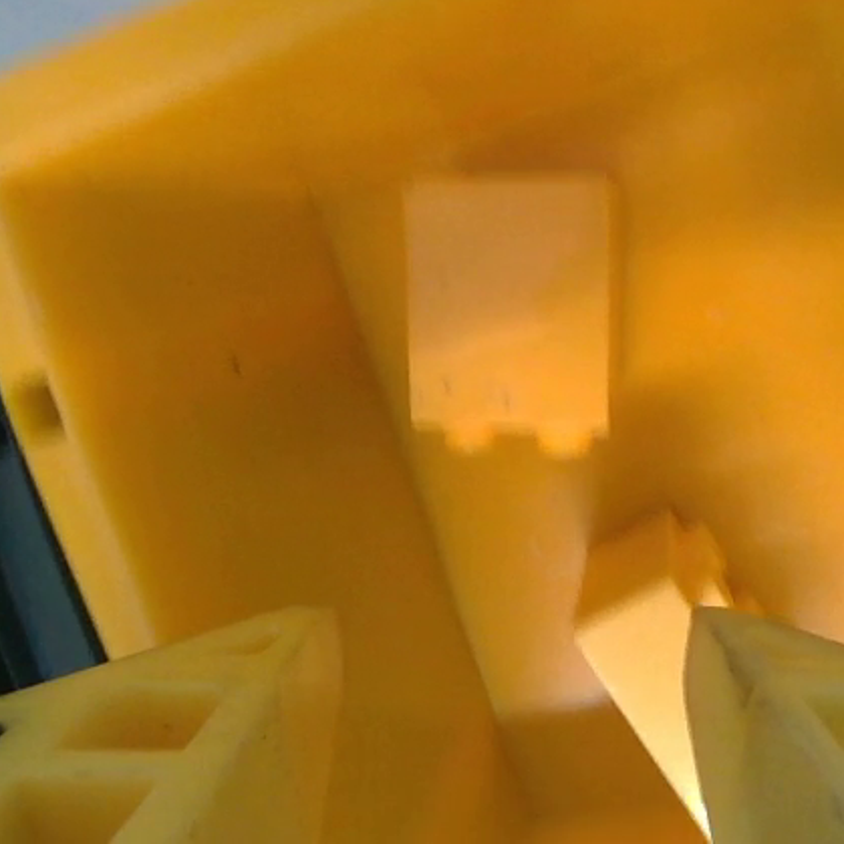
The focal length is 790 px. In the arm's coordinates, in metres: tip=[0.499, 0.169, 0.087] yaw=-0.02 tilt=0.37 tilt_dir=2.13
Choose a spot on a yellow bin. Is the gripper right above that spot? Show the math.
Yellow bin: pixel (168, 303)
Going straight down, the gripper lands at: (583, 485)
Gap right in the picture ≈ -0.049 m
Gap up in the picture ≈ 0.039 m
Picture right, in the arm's axes = (cos(yaw), sin(yaw)) = (cos(-0.02), sin(-0.02)) = (1.000, -0.020)
Picture up, in the arm's axes = (-sin(yaw), cos(yaw)) = (0.020, 1.000)
Move = gap right * picture right + gap up * picture up = -0.049 * (1.000, -0.020) + 0.039 * (0.020, 1.000) = (-0.048, 0.040) m
New position = tip + move = (0.499, 0.169) + (-0.048, 0.040) = (0.451, 0.209) m
Length of the move = sqrt((-0.048)^2 + 0.040^2) = 0.062 m
Lined up (within 0.02 m)? 0.062 >= 0.02, so no
